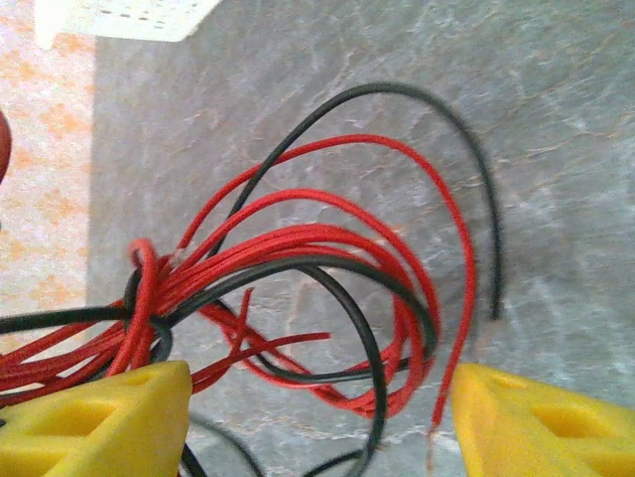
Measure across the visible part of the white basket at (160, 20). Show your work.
Real span ~ 12.2 cm
Opposite edges: (35, 24), (198, 24)
Span in the image = 198 - 35 = 163 px
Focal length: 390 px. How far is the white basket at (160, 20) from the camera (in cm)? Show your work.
Depth = focal length * real span / span in the image = 390 * 12.2 / 163 = 29.2 cm
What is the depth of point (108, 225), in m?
0.51
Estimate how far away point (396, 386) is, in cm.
17.0
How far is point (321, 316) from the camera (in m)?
0.21
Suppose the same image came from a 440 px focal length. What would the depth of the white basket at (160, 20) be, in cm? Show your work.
Depth = focal length * real span / span in the image = 440 * 12.2 / 163 = 32.9 cm
